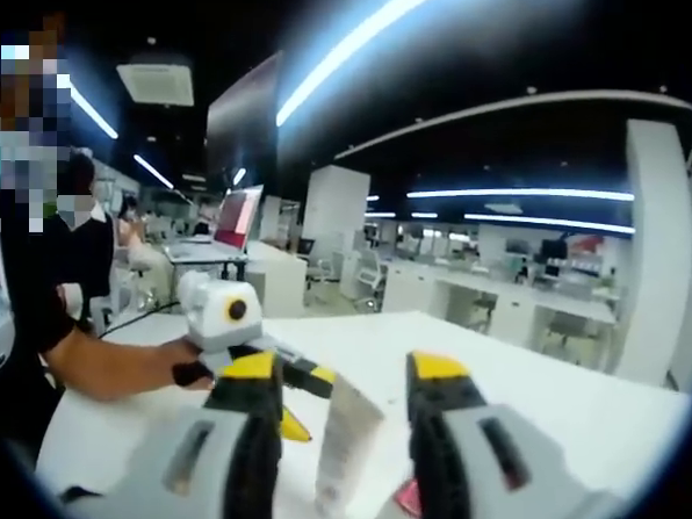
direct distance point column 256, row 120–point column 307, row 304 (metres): 3.1
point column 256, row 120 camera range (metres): 0.7
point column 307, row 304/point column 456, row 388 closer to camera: point column 456, row 388
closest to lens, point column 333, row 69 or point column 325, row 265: point column 333, row 69
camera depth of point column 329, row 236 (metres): 4.8
